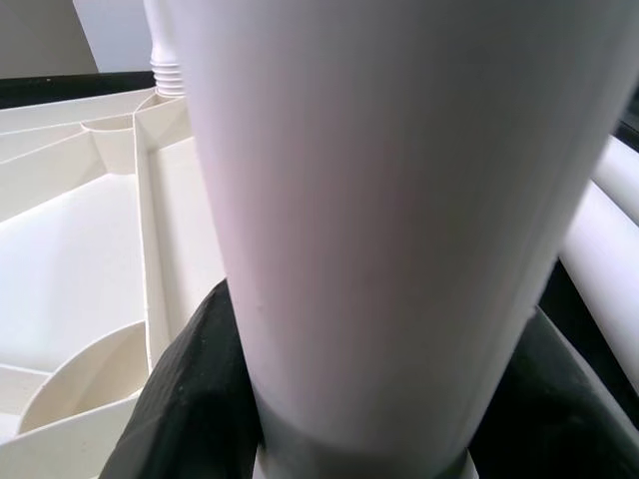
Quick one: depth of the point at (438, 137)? 4.3 cm
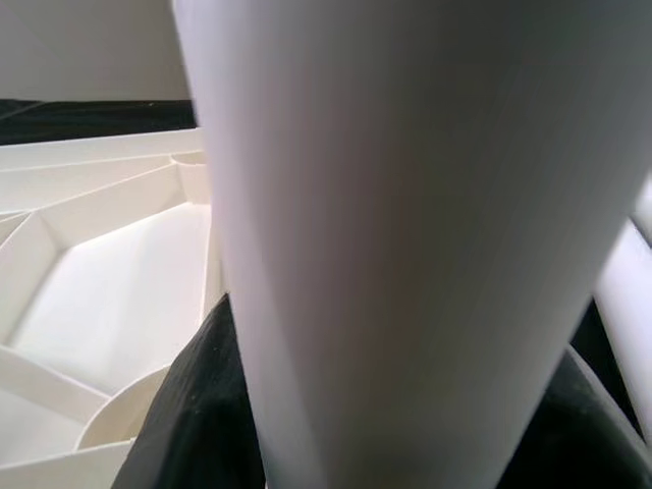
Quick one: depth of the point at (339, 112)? 4.0 cm
